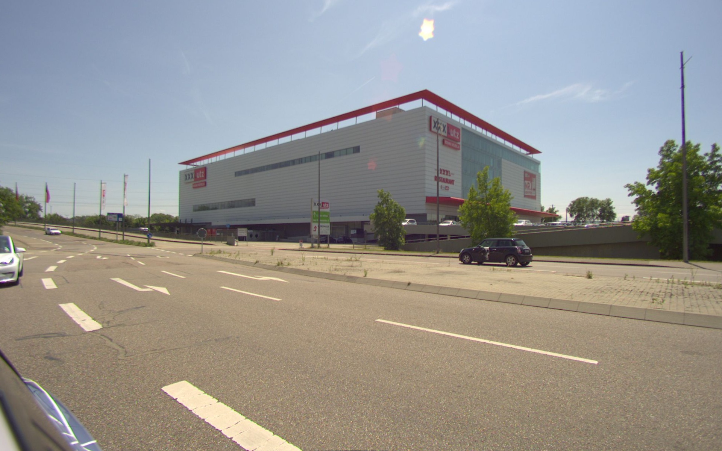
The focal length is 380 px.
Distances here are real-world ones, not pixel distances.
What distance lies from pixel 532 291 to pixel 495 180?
2791 cm

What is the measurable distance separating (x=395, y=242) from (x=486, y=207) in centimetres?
1138

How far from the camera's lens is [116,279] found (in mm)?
12222

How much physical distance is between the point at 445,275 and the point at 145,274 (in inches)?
425

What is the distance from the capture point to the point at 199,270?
15434 mm

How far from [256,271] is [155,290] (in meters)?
5.64

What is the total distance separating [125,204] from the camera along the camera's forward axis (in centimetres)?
6278

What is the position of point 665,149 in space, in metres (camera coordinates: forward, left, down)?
(25.31, -20.94, -4.93)

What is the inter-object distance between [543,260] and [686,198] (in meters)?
10.3

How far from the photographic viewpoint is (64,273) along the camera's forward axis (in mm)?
14142

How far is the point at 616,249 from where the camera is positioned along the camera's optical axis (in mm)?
30116

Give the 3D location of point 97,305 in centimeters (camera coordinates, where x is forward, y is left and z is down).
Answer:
(770, 530, 162)

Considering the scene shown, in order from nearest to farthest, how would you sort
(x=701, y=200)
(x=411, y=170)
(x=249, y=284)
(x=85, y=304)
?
(x=85, y=304)
(x=249, y=284)
(x=701, y=200)
(x=411, y=170)

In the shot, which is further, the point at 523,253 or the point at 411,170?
the point at 411,170

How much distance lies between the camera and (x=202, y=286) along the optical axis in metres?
10.6

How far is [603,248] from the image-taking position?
30687mm

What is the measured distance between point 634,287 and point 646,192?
70.3 feet

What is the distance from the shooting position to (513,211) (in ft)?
109

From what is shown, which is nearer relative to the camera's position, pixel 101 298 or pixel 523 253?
pixel 101 298

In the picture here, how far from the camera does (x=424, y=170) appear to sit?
75687 mm

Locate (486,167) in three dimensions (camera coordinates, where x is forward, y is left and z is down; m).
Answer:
(34.22, -11.98, -5.08)

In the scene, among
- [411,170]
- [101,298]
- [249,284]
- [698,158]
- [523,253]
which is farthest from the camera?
[411,170]

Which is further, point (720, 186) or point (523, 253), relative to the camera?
point (720, 186)
